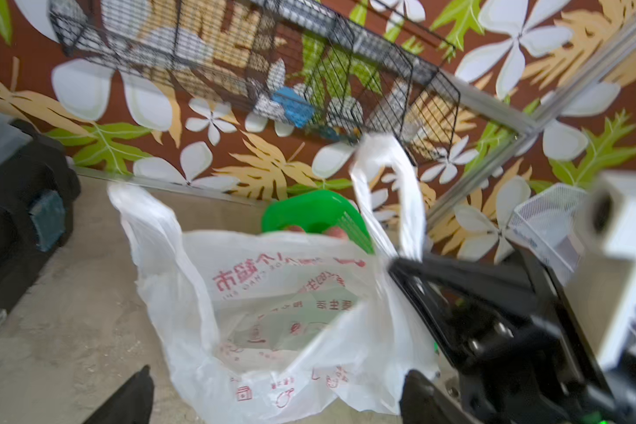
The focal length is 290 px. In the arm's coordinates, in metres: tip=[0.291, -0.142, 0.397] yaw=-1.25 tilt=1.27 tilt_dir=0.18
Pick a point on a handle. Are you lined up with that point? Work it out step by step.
Handle: at (381, 151)
Where the gripper would land, going straight down: below the image
Error right in the image ≈ 0.044 m
Error up in the image ≈ 0.107 m
Image right, in the arm's axes = (cos(yaw), sin(yaw)) = (cos(-1.25), sin(-1.25)) = (0.315, -0.949)
Image up, in the arm's axes = (-sin(yaw), cos(yaw)) = (0.949, 0.315)
Move = error right · image right + error up · image up = 0.044 · (0.315, -0.949) + 0.107 · (0.949, 0.315) = (0.115, -0.008) m
Goal = tip + move = (0.291, -0.142) + (0.115, -0.008) = (0.406, -0.150) m
Distance to move = √(0.115² + (-0.008)²) = 0.115 m
Lined up (within 0.02 m)? 0.115 ≥ 0.02, so no
